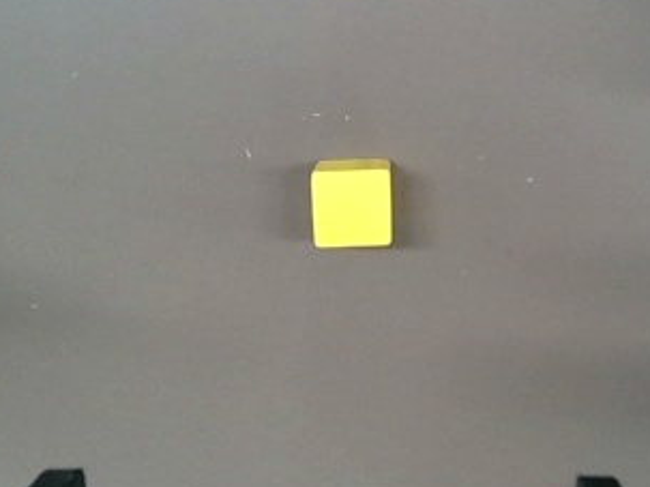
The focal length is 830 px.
### Please work out how wide the yellow block at pixel (352, 204) is. (in m)
around 0.054 meters

### At what distance from the camera does the yellow block at pixel (352, 204) appear? (in m)
around 0.518 meters

